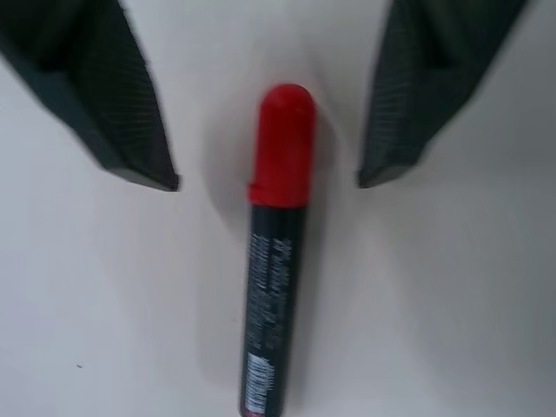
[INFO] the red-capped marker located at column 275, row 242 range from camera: 3.9 inches.
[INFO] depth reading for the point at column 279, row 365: 4.3 inches.
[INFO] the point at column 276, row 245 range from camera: 4.0 inches.
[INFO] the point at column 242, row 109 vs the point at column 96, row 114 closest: The point at column 96, row 114.
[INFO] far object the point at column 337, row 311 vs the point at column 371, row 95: The point at column 337, row 311.
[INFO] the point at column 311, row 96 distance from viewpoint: 3.7 inches.
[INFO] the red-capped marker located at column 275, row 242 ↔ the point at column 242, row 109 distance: 1.6 inches.
